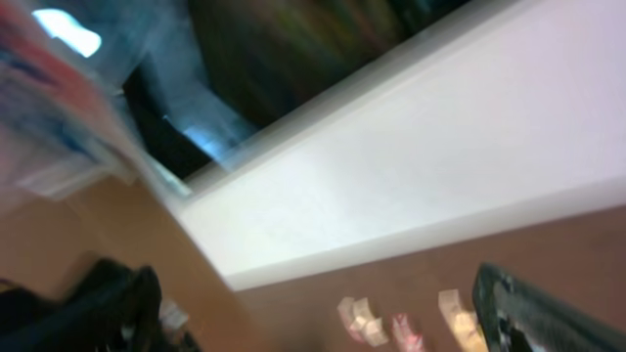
> Estimate the distance between the camera and the surface at (273, 25).
(A) 15.5 inches
(B) 26.1 inches
B
> Are the camera and the surface at (544, 330) less than 6 inches apart?
(A) No
(B) Yes
B
> Determine whether the surface at (442, 101) is positioned at a distance of less than 10 inches from the camera.
(A) No
(B) Yes
A
> What depth does the camera see the surface at (538, 206) at?
(A) 22.8 inches
(B) 48.4 inches
A
> What distance is the surface at (164, 201) from the camera at?
(A) 76.2 inches
(B) 39.0 inches
B
> Is the surface at (566, 41) in excess of 9 inches from the lens?
(A) No
(B) Yes
B
> distance camera the surface at (370, 303)
(A) 23.4 inches
(B) 15.3 inches
A
